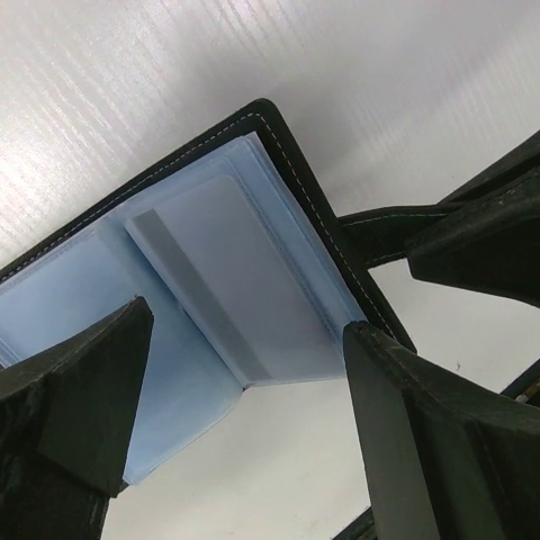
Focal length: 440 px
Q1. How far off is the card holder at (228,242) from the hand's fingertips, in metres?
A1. 0.030 metres.

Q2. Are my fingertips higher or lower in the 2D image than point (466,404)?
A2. Higher.

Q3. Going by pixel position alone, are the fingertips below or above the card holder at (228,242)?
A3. Below.

